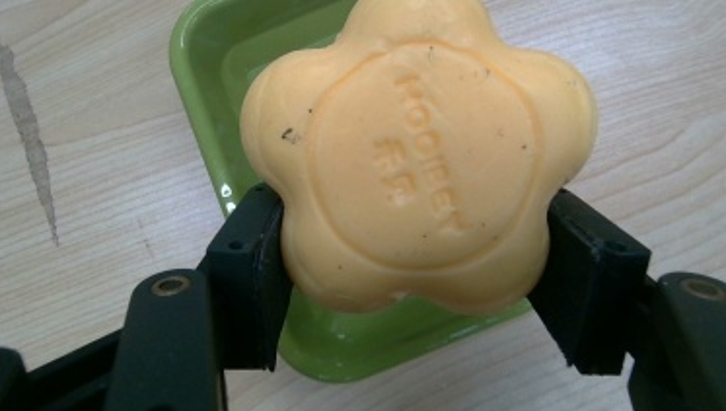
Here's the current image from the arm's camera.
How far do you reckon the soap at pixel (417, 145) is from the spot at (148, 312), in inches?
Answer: 1.9in
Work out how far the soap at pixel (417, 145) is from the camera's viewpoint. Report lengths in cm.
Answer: 6.5cm
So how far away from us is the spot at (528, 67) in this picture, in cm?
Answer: 6.6cm
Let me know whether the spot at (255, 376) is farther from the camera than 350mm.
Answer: no
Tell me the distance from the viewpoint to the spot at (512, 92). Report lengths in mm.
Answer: 64mm
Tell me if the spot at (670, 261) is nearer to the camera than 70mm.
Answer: no
